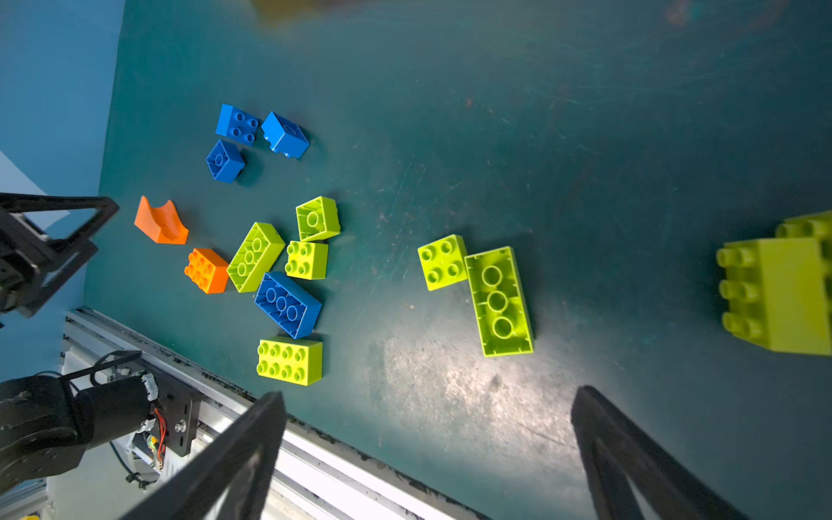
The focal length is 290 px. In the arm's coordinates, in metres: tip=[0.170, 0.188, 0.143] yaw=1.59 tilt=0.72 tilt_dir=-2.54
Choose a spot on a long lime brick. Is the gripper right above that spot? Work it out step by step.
Long lime brick: at (498, 301)
Where the gripper would land: (487, 339)
Error right in the picture ~ 0.007 m
Error up in the picture ~ 0.023 m
Picture right, in the arm's axes = (cos(yaw), sin(yaw)) = (cos(1.59), sin(1.59)) = (-0.019, 1.000)
Picture up, in the arm's axes = (-sin(yaw), cos(yaw)) = (-1.000, -0.019)
Move = error right * picture right + error up * picture up = 0.007 * (-0.019, 1.000) + 0.023 * (-1.000, -0.019) = (-0.023, 0.007) m
Target = tip + move = (0.170, 0.188) + (-0.023, 0.007) = (0.147, 0.195) m
Length of the move = sqrt((-0.023)**2 + 0.007**2) = 0.024 m
Lined up (within 0.02 m)? 0.024 >= 0.02, so no
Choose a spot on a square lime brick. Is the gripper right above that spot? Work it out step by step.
Square lime brick: at (442, 262)
Where the gripper would land: (487, 339)
Error right in the picture ~ -0.031 m
Error up in the picture ~ 0.049 m
Picture right, in the arm's axes = (cos(yaw), sin(yaw)) = (cos(1.59), sin(1.59)) = (-0.019, 1.000)
Picture up, in the arm's axes = (-sin(yaw), cos(yaw)) = (-1.000, -0.019)
Move = error right * picture right + error up * picture up = -0.031 * (-0.019, 1.000) + 0.049 * (-1.000, -0.019) = (-0.048, -0.032) m
Target = tip + move = (0.170, 0.188) + (-0.048, -0.032) = (0.122, 0.156) m
Length of the move = sqrt((-0.048)**2 + (-0.032)**2) = 0.058 m
Lined up (within 0.02 m)? 0.058 >= 0.02, so no
